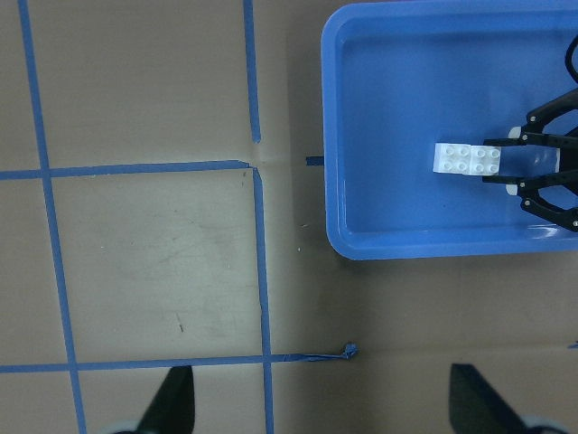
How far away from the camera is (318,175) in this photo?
1.570 feet

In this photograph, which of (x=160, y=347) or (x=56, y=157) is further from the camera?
(x=160, y=347)

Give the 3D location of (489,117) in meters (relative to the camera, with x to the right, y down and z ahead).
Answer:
(0.222, -0.112, 0.467)

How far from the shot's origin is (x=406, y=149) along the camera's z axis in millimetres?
473

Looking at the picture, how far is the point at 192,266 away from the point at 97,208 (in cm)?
12.7

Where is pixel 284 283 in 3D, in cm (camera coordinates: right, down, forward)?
(-0.8, 7.7, 50.2)

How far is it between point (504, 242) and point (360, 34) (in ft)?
0.90

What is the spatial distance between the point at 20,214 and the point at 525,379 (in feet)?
2.11

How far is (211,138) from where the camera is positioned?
1.544 feet

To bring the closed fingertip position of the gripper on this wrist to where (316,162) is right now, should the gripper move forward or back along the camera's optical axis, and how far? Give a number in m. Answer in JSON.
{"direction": "forward", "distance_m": 0.316}

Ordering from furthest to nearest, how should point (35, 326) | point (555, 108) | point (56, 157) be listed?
1. point (35, 326)
2. point (56, 157)
3. point (555, 108)

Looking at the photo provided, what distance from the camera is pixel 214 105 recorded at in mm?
464

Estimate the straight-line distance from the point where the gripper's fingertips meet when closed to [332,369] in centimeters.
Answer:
38.6

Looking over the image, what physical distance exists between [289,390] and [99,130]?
1.255ft

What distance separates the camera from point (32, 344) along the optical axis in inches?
20.15

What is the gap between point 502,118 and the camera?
1.534 ft

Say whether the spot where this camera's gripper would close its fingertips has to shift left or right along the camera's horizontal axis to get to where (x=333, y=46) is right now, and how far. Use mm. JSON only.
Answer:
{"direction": "right", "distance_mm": 31}

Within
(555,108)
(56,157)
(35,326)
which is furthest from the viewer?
(35,326)

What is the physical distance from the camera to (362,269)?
19.65 inches

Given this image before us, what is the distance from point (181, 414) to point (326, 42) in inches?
15.14

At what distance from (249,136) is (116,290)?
24.3cm

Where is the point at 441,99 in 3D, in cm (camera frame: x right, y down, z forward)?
(16.6, -13.1, 46.3)

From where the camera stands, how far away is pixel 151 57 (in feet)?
1.49

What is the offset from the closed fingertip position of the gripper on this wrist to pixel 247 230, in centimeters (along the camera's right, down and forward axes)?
(-6.3, -4.4, 32.9)

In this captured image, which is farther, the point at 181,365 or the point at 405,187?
the point at 181,365

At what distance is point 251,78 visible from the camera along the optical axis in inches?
18.08

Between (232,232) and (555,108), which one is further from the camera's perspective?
(232,232)
